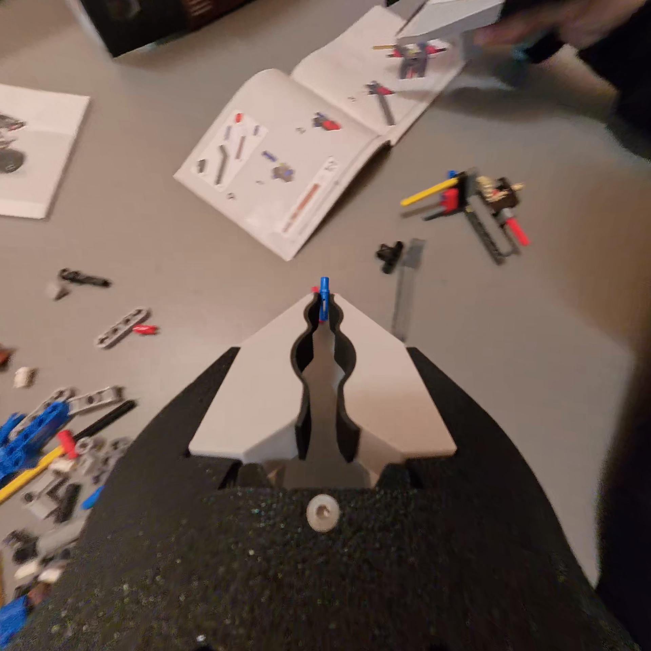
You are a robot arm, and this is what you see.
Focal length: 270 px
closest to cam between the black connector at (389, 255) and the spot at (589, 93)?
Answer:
The black connector at (389, 255).
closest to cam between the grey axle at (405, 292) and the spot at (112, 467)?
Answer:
The spot at (112, 467).
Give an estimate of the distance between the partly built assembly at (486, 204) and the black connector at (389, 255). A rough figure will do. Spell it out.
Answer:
Eighty-four millimetres.
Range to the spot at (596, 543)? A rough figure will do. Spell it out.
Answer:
One hundred fifty-two millimetres.
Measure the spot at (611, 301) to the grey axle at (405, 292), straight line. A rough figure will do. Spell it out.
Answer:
One hundred fifty-three millimetres.
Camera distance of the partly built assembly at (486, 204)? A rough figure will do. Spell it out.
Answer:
One hundred ninety-six millimetres.
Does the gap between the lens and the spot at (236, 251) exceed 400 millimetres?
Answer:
No.
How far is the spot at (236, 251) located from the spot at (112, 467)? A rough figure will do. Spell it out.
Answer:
One hundred thirty-seven millimetres.
